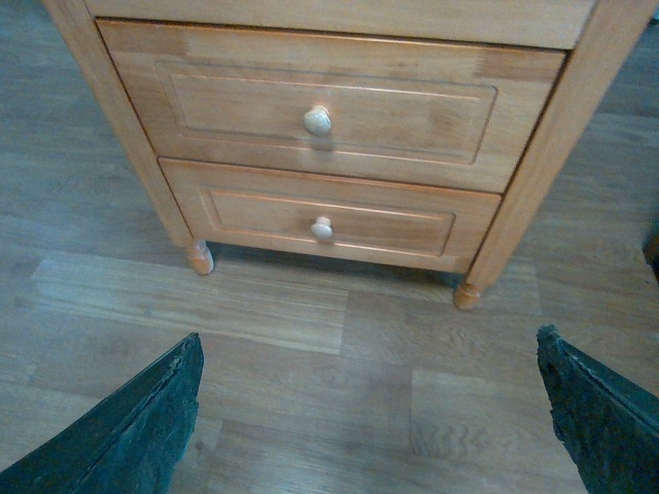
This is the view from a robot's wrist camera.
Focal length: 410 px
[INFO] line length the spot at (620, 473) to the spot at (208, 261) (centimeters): 61
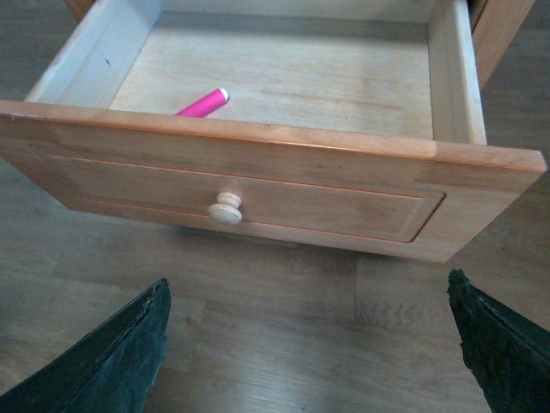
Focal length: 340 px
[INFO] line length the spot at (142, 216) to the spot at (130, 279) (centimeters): 32
